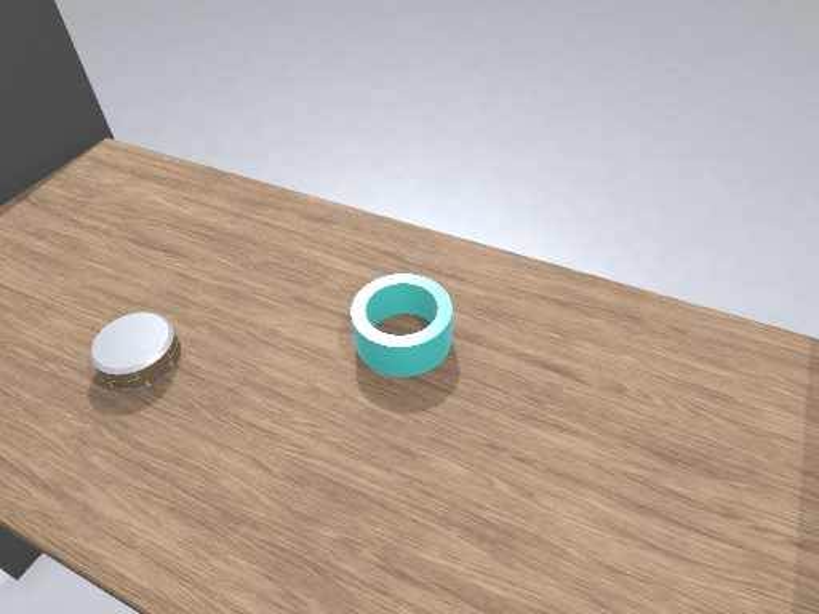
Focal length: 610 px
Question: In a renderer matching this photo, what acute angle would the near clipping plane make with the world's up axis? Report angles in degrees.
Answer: 46

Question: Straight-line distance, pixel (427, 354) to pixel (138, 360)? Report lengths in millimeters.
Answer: 292

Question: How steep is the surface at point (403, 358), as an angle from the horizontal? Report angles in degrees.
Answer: 90

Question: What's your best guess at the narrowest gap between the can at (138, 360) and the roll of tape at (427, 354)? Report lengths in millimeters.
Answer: 188

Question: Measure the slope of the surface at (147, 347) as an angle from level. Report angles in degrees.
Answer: 1

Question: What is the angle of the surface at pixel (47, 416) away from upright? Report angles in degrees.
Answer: 90

